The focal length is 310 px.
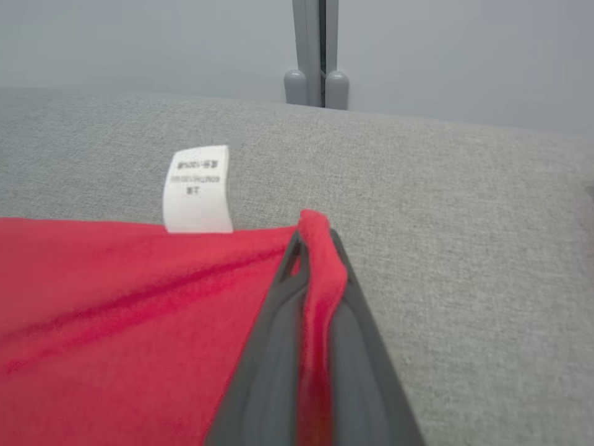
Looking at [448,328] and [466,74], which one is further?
[466,74]

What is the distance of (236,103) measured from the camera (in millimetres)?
255

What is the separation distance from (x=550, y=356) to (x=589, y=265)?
0.192 ft

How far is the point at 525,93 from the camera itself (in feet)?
1.437

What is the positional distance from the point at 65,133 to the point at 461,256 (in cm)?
28.9

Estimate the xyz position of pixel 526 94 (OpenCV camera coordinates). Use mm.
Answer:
(358, -201, 439)

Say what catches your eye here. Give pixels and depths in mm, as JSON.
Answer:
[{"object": "grey post", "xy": [313, 55], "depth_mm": 486}]

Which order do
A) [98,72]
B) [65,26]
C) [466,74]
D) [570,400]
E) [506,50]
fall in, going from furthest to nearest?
1. [98,72]
2. [65,26]
3. [466,74]
4. [506,50]
5. [570,400]

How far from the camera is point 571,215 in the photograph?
15.7 cm

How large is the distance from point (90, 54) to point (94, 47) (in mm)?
24

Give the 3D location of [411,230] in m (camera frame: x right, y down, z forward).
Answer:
(0.060, 0.004, 0.157)

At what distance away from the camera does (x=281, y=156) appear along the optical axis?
0.666 ft

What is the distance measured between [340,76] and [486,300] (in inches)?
18.11

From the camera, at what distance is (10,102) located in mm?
286

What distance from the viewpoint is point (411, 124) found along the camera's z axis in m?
0.224

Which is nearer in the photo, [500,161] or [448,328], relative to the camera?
[448,328]

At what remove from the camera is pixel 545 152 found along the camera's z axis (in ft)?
0.651

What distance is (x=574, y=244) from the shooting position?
14.6 cm
